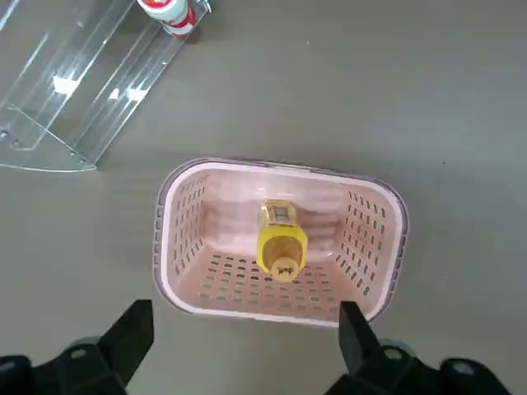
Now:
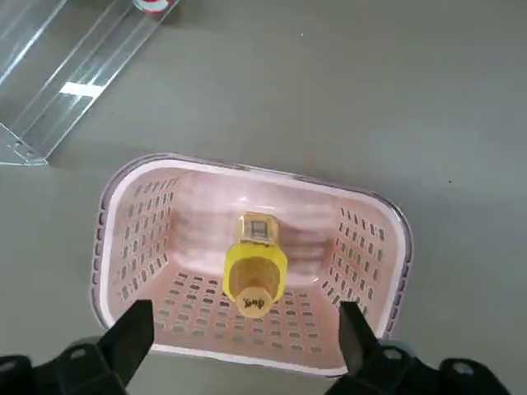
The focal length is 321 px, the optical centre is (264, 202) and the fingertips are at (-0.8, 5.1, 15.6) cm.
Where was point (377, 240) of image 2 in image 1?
[380, 217]
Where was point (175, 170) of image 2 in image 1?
[211, 170]
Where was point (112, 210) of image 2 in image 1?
[167, 206]
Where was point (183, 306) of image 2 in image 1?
[221, 280]
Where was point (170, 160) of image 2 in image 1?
[209, 163]
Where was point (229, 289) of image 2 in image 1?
[262, 262]
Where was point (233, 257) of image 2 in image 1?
[264, 237]
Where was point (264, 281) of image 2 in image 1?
[291, 253]
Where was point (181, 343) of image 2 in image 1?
[224, 308]
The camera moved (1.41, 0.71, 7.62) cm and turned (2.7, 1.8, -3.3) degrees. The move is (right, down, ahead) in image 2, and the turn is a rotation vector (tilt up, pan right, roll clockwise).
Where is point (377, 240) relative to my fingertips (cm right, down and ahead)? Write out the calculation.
Same point in image 1: (380, 217)
Lens distortion: small
Without the rotation = (380, 217) rotated by (-2.7, -1.8, 3.3) degrees = (368, 238)
Shift in x = 368 − 377 = -9 px, too small to triangulate
Depth by eye ≈ 34.5 cm
Right of the camera = (x − centre x) × depth / focal length = (377 − 264) × 34.5 / 321 = 12.1 cm
Down from the camera = (y − centre y) × depth / focal length = (240 − 202) × 34.5 / 321 = 4.1 cm
Offset = (right, down, depth) − fingertips = (12.1, 4.1, 34.5) − (-0.8, 5.1, 15.6) = (12.9, -1.0, 18.9) cm
Would the fingertips close on that exact spot? no
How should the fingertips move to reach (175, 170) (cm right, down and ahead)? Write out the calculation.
Same point in image 1: (211, 170)
Lens distortion: small
Without the rotation = (211, 170) rotated by (-2.7, -1.8, 3.3) degrees = (202, 182)
Shift in x = 202 − 175 = 27 px
Pixels from centre = 202 − 264 = -62 px
Depth = (focal length × move right − pixels from centre × move ahead) / shift = (321 × 1.41 − (-62) × 7.62) / 27 = (452.61 − (-472.44)) / 27 = 925.05 / 27 = 34.3 cm
Right of the camera = (x − centre x) × depth / focal length = (175 − 264) × 34.3 / 321 = -9.5 cm
Down from the camera = (y − centre y) × depth / focal length = (170 − 202) × 34.3 / 321 = -3.4 cm
Offset = (right, down, depth) − fingertips = (-9.5, -3.4, 34.3) − (-0.8, 5.1, 15.6) = (-8.7, -8.5, 18.7) cm
Would the fingertips close on that exact spot? no
